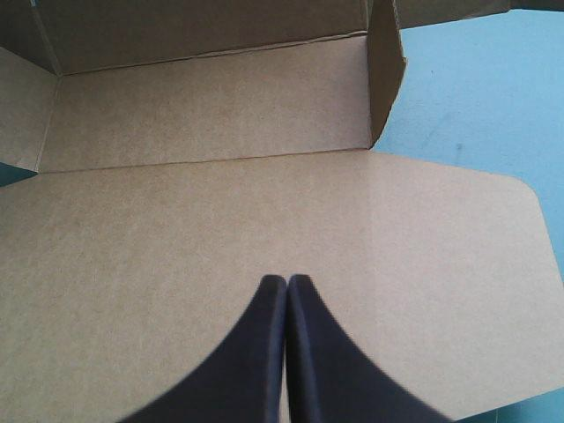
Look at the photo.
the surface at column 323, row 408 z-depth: 6 cm.
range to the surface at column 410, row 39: 58 cm.
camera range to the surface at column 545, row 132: 42 cm.
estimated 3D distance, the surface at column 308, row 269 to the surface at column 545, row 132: 29 cm.
